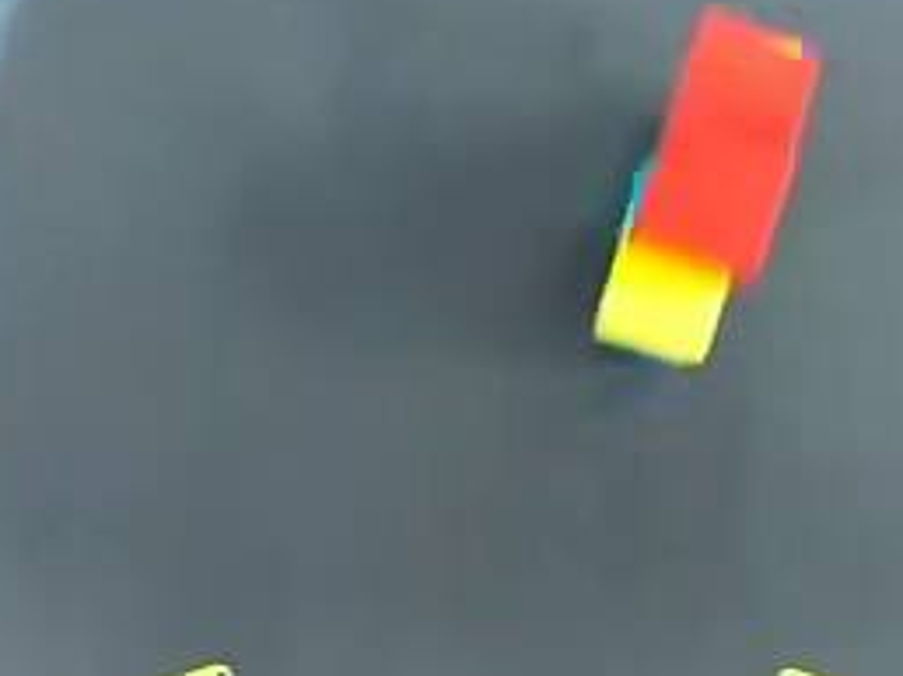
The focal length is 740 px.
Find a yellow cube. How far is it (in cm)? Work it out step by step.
Location: (663, 299)
Endpoints: (605, 285), (715, 319)
Size in the image = sqrt((715 - 605)^2 + (319 - 285)^2) = 115 px
Physical size: about 3.1 cm
Depth = focal length * physical size / size in the image = 740 * 3.1 / 115 = 19.9 cm
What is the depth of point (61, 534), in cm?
29.4
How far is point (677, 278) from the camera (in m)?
0.19
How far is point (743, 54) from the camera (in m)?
0.15
